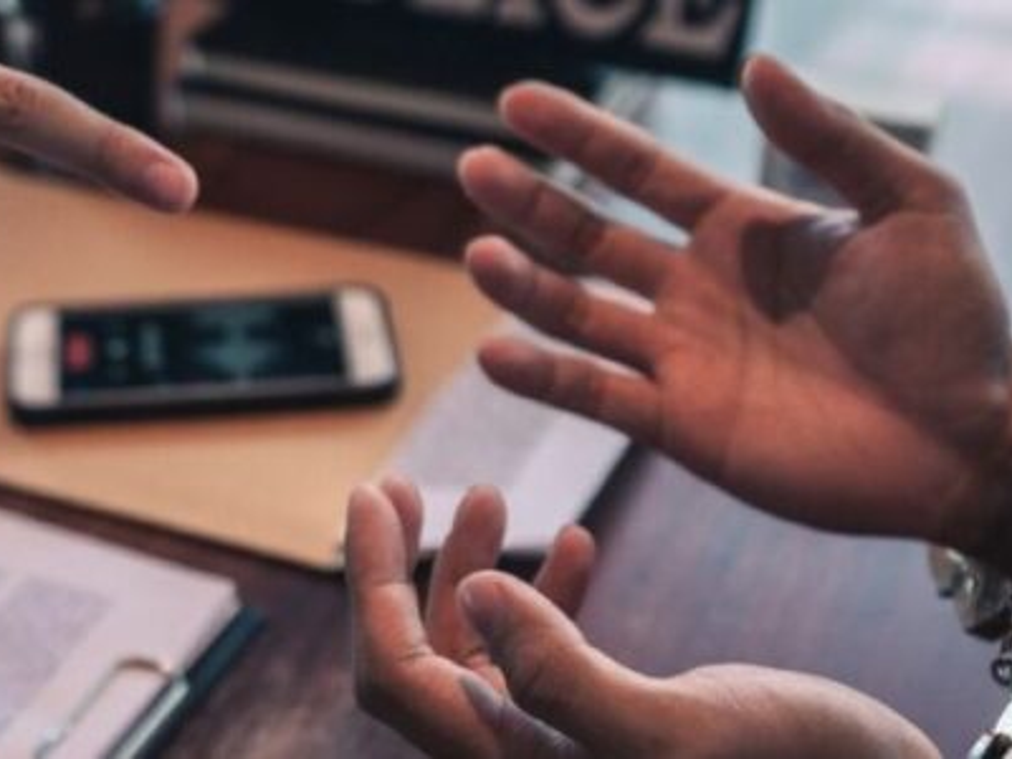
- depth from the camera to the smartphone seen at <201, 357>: 92.4 centimeters.
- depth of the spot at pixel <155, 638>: 79.9 centimeters.
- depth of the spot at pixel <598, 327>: 86.8 centimeters.
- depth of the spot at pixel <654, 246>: 87.4 centimeters.
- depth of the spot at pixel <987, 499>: 81.6 centimeters.
